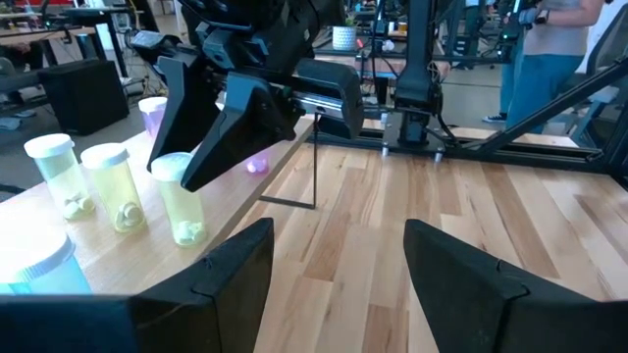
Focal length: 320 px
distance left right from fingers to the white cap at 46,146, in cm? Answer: Left: 19.8 cm
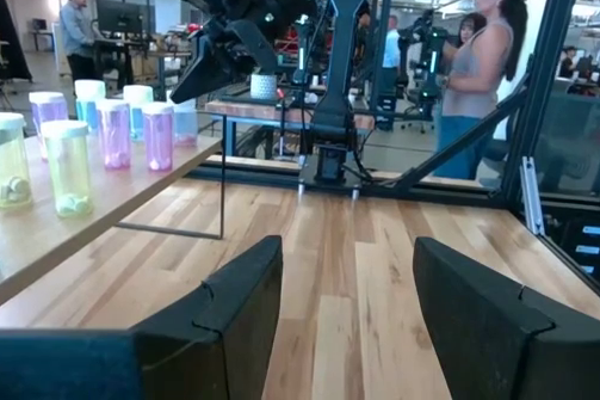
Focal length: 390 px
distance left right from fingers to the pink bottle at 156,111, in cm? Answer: Left: 15.4 cm
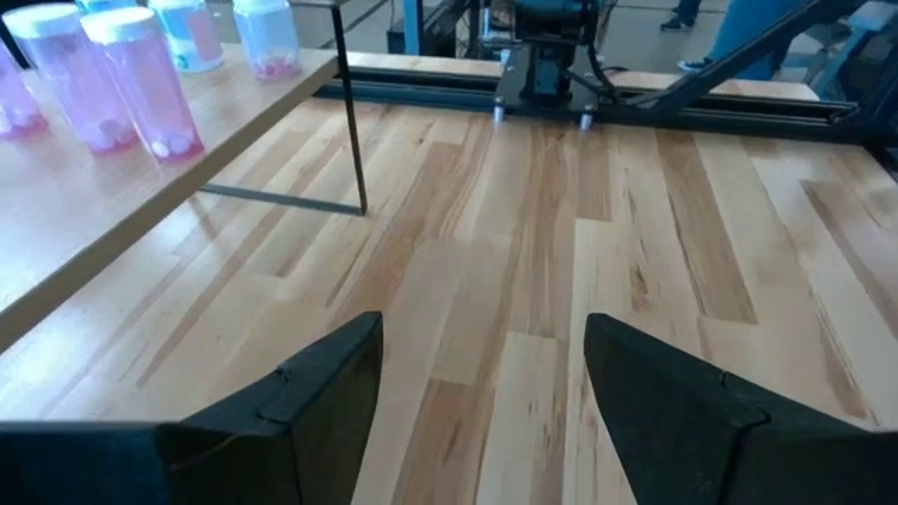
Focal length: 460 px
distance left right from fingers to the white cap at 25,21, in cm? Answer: Left: 18.4 cm
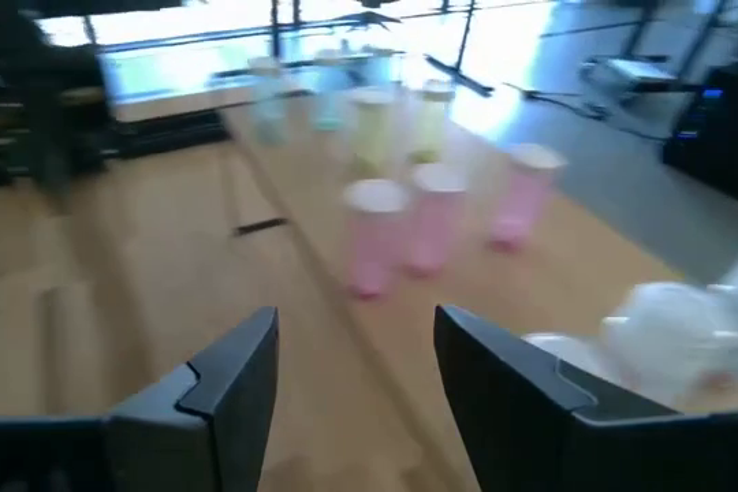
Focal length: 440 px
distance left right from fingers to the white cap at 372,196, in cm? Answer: Right: 1.3 cm
